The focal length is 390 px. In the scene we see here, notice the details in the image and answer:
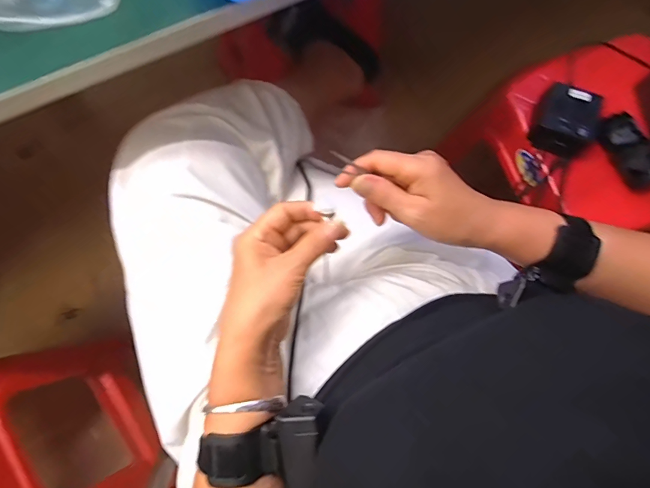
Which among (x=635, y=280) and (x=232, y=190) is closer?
(x=635, y=280)

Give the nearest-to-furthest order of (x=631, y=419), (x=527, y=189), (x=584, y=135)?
(x=631, y=419)
(x=584, y=135)
(x=527, y=189)

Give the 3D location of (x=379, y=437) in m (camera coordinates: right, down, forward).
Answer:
(0.033, 0.120, 0.241)

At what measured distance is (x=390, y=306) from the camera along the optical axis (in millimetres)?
376

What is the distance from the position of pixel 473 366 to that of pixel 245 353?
0.519 ft

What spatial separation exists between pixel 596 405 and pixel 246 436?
22.3 centimetres

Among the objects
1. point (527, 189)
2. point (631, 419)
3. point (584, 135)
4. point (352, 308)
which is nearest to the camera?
point (631, 419)

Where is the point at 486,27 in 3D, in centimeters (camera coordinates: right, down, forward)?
(51.7, -69.2, 125.0)

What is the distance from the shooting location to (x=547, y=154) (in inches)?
21.76

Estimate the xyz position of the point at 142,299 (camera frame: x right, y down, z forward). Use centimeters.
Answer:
(-19.3, 5.9, 40.9)

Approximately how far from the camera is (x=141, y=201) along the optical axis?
375mm

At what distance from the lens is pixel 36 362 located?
639 mm

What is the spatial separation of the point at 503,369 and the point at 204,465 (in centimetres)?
21.4

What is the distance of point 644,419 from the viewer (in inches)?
8.54

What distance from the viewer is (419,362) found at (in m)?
0.271

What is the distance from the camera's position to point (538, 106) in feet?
1.768

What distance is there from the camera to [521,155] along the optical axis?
0.590m

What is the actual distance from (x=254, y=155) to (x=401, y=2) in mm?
886

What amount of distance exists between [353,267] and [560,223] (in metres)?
0.203

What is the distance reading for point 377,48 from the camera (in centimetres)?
116.7

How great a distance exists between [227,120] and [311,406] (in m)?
0.306

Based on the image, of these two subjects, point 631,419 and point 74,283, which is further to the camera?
point 74,283

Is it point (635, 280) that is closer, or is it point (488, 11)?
point (635, 280)
